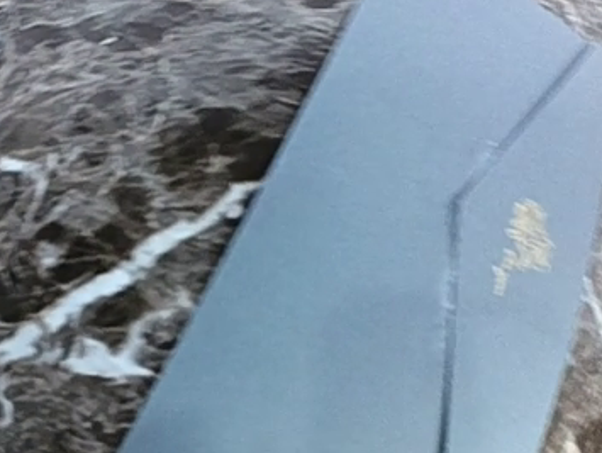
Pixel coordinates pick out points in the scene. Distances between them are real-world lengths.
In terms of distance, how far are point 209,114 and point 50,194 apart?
0.048 m

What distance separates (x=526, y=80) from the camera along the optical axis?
19.5 cm

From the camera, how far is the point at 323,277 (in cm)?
15.0

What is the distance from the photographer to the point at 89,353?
129mm

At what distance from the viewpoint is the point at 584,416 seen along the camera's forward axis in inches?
6.57

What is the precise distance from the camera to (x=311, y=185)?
0.513ft

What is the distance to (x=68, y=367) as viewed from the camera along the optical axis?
127mm

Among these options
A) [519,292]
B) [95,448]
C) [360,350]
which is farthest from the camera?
[519,292]

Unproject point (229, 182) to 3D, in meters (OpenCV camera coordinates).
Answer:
(-0.019, -0.012, 0.153)

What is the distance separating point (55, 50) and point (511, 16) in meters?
0.162

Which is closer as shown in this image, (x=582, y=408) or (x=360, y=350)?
(x=360, y=350)

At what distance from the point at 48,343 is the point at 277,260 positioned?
0.060 metres

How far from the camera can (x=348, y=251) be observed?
0.154 metres

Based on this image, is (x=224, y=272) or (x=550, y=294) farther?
(x=550, y=294)

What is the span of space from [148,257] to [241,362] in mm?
35

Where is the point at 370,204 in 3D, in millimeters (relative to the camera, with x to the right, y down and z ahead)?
(19, -6, 160)

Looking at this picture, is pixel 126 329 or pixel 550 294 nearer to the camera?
pixel 126 329

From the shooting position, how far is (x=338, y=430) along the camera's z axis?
14.0cm

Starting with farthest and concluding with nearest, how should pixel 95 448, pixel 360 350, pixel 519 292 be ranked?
pixel 519 292 → pixel 360 350 → pixel 95 448

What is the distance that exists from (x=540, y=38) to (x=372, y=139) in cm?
9.5

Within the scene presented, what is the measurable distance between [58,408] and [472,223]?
12.4cm

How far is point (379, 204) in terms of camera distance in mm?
161

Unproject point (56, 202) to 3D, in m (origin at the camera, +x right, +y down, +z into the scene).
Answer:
(-0.061, -0.006, 0.137)
